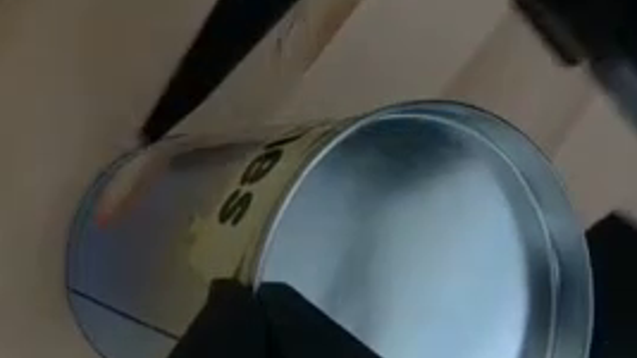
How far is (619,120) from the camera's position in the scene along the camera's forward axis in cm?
31.0

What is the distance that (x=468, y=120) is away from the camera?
0.13 meters

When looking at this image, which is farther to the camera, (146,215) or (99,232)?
(99,232)

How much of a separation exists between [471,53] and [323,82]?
0.06m

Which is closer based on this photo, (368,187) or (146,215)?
(368,187)

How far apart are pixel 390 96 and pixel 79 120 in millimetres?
105

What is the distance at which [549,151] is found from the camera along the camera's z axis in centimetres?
29.6

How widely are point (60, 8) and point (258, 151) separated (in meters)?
0.12

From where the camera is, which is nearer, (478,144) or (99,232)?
(478,144)

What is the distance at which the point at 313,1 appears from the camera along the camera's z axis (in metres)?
0.26

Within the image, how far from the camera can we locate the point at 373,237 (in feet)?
0.44

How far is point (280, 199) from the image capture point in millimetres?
111

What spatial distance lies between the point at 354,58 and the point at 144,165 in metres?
0.10

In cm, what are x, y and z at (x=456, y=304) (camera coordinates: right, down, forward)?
(2.4, 2.2, 14.1)

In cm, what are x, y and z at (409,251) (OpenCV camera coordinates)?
(1.5, 1.2, 13.7)

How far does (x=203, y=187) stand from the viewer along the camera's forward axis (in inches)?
5.35

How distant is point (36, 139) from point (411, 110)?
0.13 metres

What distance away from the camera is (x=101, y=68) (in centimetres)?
22.4

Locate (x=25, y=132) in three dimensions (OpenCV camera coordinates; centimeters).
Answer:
(-8.5, -1.4, 21.3)

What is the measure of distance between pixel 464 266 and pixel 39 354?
0.434 ft

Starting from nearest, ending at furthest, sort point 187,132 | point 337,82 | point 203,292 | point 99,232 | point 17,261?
point 203,292
point 99,232
point 17,261
point 187,132
point 337,82

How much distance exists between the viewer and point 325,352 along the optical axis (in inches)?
3.22

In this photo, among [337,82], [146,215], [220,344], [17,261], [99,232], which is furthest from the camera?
[337,82]
